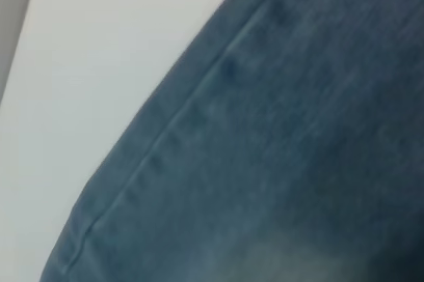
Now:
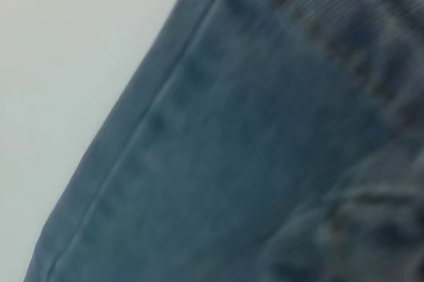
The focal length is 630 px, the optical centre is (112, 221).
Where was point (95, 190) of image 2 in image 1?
[148, 144]
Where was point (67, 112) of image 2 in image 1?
[125, 64]
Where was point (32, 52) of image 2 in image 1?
[95, 1]
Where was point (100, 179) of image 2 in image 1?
[155, 133]
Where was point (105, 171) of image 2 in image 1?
[162, 124]
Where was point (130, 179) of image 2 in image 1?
[189, 132]
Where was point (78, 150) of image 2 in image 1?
[133, 105]
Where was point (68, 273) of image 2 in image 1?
[106, 235]
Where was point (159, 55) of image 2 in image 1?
out of view
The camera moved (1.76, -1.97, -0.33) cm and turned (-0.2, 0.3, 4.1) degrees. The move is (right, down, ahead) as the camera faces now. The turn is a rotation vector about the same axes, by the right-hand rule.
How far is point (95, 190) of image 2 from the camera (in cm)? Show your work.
Match in image 1: (148, 144)
Lens distortion: small
Corrected for the turn = (148, 144) rotated by (0.2, -0.3, -4.1) degrees = (139, 140)
Shift in y = 140 - 190 = -50 px
Pixels from centre = 140 - 221 = -81 px
Depth = (focal length * move down - pixels from centre * move ahead) / shift = (630 * (-1.97) - (-81) * (-0.33)) / (-50) = (-1241.1 - 26.73) / (-50) = -1267.83 / (-50) = 25.4 cm
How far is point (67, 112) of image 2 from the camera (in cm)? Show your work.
Match in image 1: (125, 64)
Lens distortion: small
Corrected for the turn = (125, 64) rotated by (0.2, -0.3, -4.1) degrees = (110, 61)
Shift in y = 61 - 112 = -51 px
Pixels from centre = 61 - 221 = -160 px
Depth = (focal length * move down - pixels from centre * move ahead) / shift = (630 * (-1.97) - (-160) * (-0.33)) / (-51) = (-1241.1 - 52.8) / (-51) = -1293.9 / (-51) = 25.4 cm
